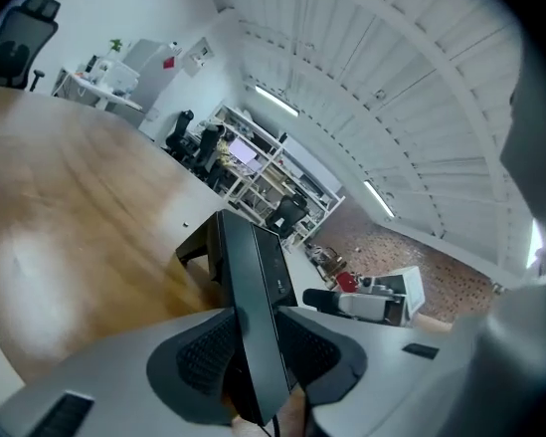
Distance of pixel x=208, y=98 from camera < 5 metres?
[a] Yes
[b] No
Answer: a
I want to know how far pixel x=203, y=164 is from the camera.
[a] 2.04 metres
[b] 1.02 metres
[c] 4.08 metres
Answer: a
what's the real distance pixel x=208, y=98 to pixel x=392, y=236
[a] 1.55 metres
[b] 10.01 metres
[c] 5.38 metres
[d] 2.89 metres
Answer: c
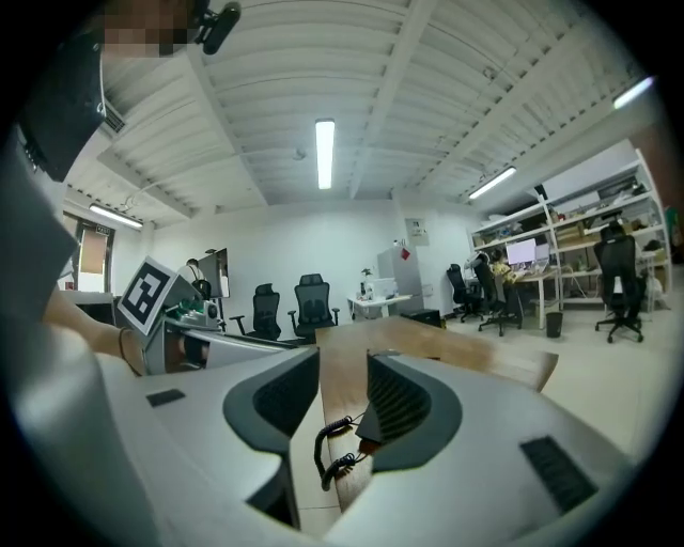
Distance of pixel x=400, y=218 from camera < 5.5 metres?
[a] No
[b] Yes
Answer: b
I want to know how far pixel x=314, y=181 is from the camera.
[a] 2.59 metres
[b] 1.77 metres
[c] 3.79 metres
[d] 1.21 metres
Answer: a
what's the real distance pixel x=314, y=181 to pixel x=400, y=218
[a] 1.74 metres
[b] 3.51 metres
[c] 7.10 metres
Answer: a
